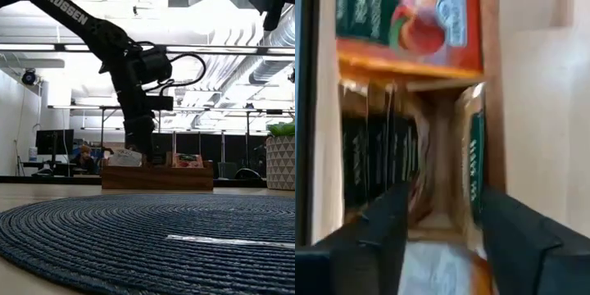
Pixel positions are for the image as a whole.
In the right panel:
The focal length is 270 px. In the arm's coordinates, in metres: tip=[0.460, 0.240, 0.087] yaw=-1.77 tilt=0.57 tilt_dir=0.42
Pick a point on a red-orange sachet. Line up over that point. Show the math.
Red-orange sachet: at (406, 29)
Where the gripper would land: (476, 189)
Gap right in the picture ≈ -0.018 m
Gap up in the picture ≈ 0.075 m
Picture right, in the arm's axes = (cos(yaw), sin(yaw)) = (cos(-1.77), sin(-1.77)) = (-0.198, -0.980)
Picture up, in the arm's axes = (-sin(yaw), cos(yaw)) = (0.980, -0.198)
Move = gap right × picture right + gap up × picture up = -0.018 × (-0.198, -0.980) + 0.075 × (0.980, -0.198) = (0.077, 0.003) m
New position = tip + move = (0.460, 0.240) + (0.077, 0.003) = (0.537, 0.243) m
Distance to move = √(0.077² + 0.003²) = 0.077 m
Already lined up (within 0.02 m)? 0.077 ≥ 0.02, so no
